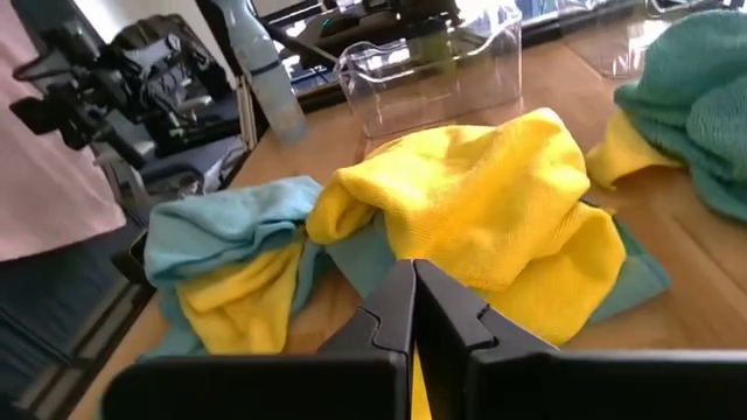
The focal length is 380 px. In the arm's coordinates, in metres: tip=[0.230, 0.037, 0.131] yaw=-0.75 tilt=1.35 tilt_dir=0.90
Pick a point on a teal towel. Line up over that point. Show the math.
Teal towel: at (683, 105)
Going straight down, the gripper lands: below the image
Error right in the image ≈ 0.218 m
Error up in the image ≈ 0.225 m
Image right, in the arm's axes = (cos(yaw), sin(yaw)) = (cos(-0.75), sin(-0.75)) = (0.732, -0.682)
Image up, in the arm's axes = (-sin(yaw), cos(yaw)) = (0.682, 0.732)
Move = error right × image right + error up × image up = 0.218 × (0.732, -0.682) + 0.225 × (0.682, 0.732) = (0.313, 0.016) m
Goal = tip + move = (0.230, 0.037) + (0.313, 0.016) = (0.543, 0.053) m
Length of the move = √(0.313² + 0.016²) = 0.313 m
Already lined up (within 0.02 m)? 0.313 ≥ 0.02, so no
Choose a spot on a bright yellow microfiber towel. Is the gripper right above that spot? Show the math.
Bright yellow microfiber towel: at (623, 153)
Going straight down, the gripper lands: below the image
Error right in the image ≈ 0.166 m
Error up in the image ≈ 0.212 m
Image right, in the arm's axes = (cos(yaw), sin(yaw)) = (cos(-0.75), sin(-0.75)) = (0.732, -0.682)
Image up, in the arm's axes = (-sin(yaw), cos(yaw)) = (0.682, 0.732)
Move = error right × image right + error up × image up = 0.166 × (0.732, -0.682) + 0.212 × (0.682, 0.732) = (0.266, 0.042) m
Goal = tip + move = (0.230, 0.037) + (0.266, 0.042) = (0.496, 0.079) m
Length of the move = √(0.266² + 0.042²) = 0.269 m
Lined up (within 0.02 m)? 0.269 ≥ 0.02, so no
